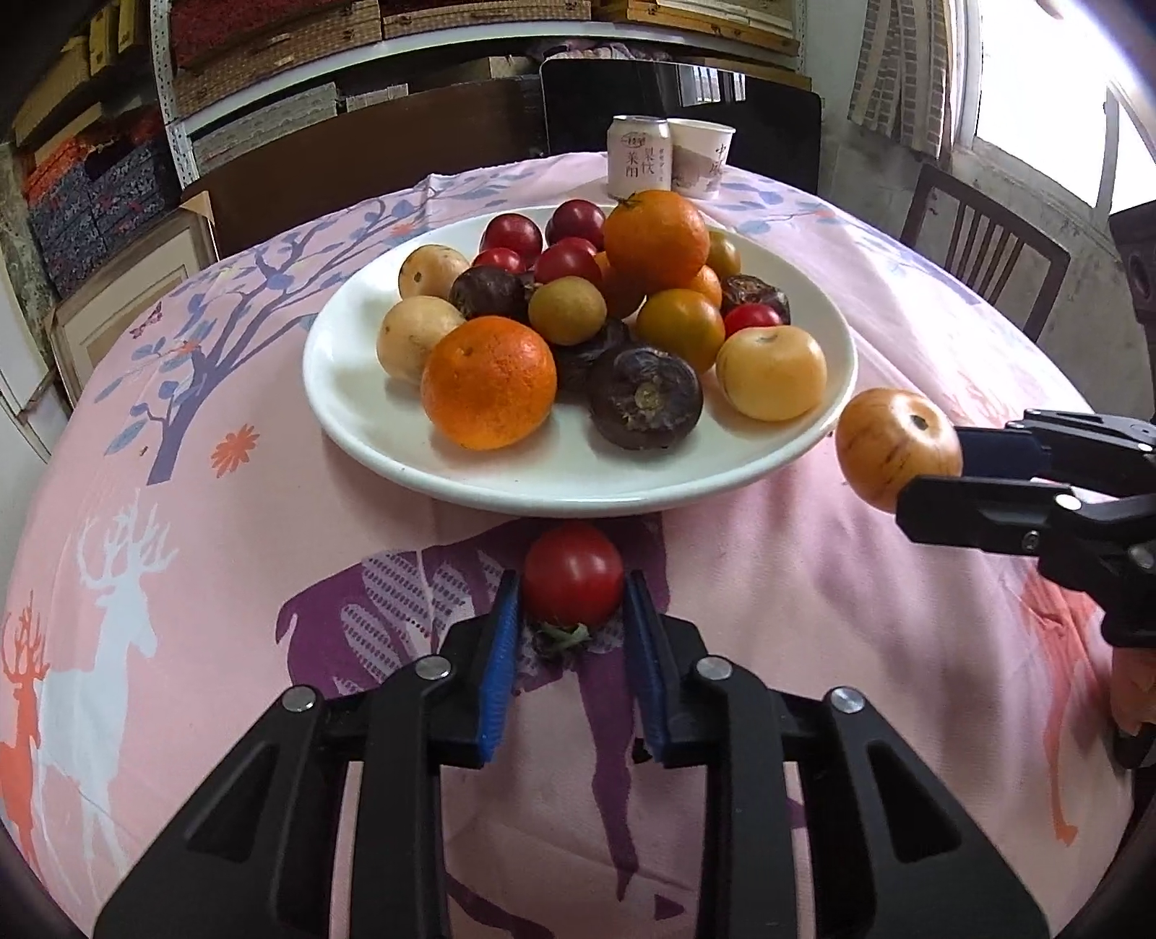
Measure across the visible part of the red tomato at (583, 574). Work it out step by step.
Physical size ≈ 2.8 cm
Edge pixels: (522, 574), (624, 574)
Size in the image = 624 - 522 = 102 px
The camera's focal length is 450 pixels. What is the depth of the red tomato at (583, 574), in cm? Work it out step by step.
Depth = focal length × physical size / size in the image = 450 × 2.8 / 102 = 12.4 cm
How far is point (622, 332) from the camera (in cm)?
16.8
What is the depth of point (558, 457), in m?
0.157
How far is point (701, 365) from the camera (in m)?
0.165
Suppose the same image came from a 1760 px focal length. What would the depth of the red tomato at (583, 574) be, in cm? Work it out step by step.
Depth = focal length × physical size / size in the image = 1760 × 2.8 / 102 = 48.3 cm
